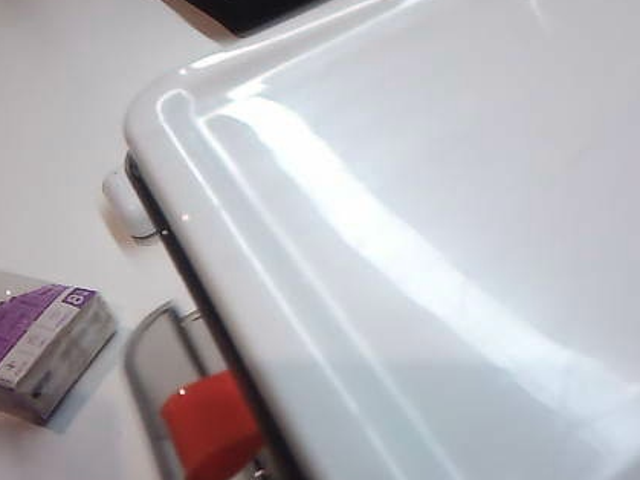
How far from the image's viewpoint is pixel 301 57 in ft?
0.458

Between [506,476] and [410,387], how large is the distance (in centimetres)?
1.4

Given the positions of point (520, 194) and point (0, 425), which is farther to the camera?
point (0, 425)

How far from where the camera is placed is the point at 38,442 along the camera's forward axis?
0.286 m

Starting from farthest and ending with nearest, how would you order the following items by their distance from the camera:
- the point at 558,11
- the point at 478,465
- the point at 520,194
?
the point at 558,11 → the point at 520,194 → the point at 478,465

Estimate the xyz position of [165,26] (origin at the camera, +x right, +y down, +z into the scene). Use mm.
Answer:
(-124, -172, 568)

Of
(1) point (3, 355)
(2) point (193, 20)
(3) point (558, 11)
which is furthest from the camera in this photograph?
(2) point (193, 20)

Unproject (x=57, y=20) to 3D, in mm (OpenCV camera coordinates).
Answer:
(-231, -193, 626)

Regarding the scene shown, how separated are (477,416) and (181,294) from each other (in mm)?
272

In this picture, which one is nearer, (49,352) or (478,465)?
(478,465)

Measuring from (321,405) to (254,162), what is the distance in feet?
0.159

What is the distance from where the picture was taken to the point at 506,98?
0.115 m

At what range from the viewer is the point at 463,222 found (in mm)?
95

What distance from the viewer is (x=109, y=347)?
31.6cm

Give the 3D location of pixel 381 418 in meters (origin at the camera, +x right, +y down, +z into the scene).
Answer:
(0.007, 0.020, 0.076)

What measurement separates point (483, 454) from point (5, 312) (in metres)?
0.277

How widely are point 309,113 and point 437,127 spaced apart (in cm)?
2.3

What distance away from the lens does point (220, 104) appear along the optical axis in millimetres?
129

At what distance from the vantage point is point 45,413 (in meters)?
0.288

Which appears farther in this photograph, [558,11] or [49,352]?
[49,352]

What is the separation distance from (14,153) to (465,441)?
0.455 m

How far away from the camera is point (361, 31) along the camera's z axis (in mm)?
144

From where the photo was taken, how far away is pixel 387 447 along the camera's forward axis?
7.4 cm
